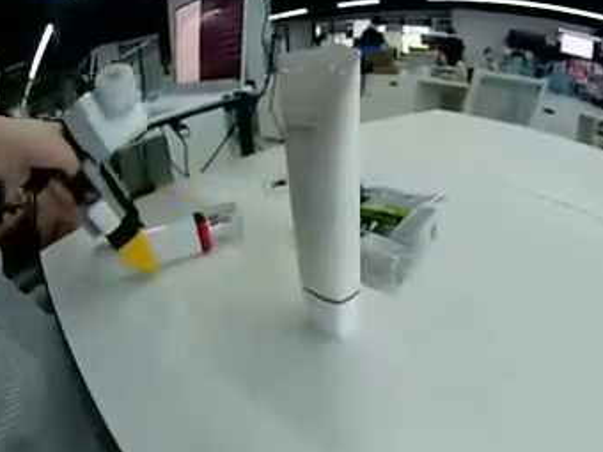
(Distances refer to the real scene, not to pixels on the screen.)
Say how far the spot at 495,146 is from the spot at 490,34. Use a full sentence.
In the real scene, the spot at 495,146 and the spot at 490,34 are separated by 516.7 centimeters, point to point.
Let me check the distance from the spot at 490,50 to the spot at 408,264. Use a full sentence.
From the spot at 490,50 to the spot at 408,264 it is 565.2 centimeters.
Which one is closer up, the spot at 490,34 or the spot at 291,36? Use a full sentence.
Between the spot at 291,36 and the spot at 490,34, the nearer to the camera turns out to be the spot at 490,34.
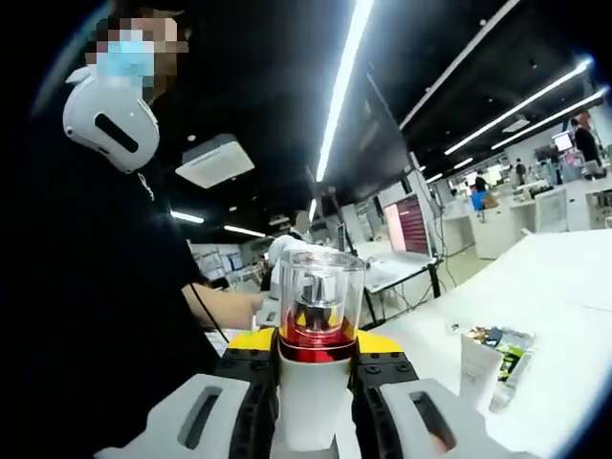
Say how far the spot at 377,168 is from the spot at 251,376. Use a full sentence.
In the real scene, the spot at 377,168 and the spot at 251,376 are separated by 75.2 centimeters, point to point.
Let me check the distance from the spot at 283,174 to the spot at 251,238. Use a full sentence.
From the spot at 283,174 to the spot at 251,238 it is 226.2 centimeters.
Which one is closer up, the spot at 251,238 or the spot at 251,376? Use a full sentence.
Between the spot at 251,376 and the spot at 251,238, the nearer to the camera turns out to be the spot at 251,376.
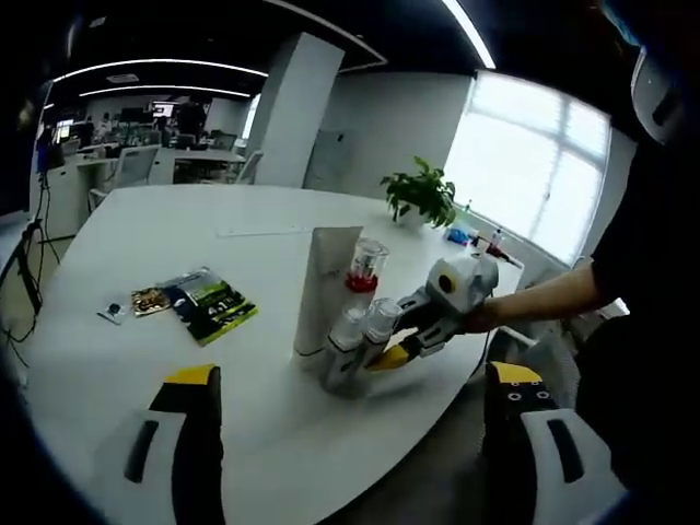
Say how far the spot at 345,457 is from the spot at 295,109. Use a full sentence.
In the real scene, the spot at 345,457 and the spot at 295,109 are separated by 318.1 centimeters, point to point.
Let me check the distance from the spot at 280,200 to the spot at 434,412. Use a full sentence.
From the spot at 280,200 to the spot at 434,412 it is 92.6 centimeters.
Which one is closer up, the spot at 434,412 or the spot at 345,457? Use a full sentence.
Between the spot at 345,457 and the spot at 434,412, the nearer to the camera turns out to be the spot at 345,457.
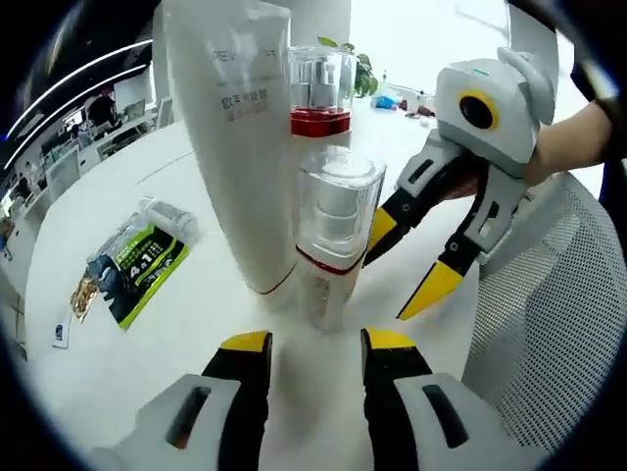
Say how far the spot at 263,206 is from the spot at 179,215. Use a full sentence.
In the real scene, the spot at 263,206 and the spot at 179,215 are separated by 15.7 centimeters, point to point.
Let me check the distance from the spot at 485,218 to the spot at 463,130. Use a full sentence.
From the spot at 485,218 to the spot at 463,130 it is 5.9 centimeters.
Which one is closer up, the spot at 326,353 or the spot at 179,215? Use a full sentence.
Between the spot at 179,215 and the spot at 326,353, the nearer to the camera turns out to be the spot at 326,353.
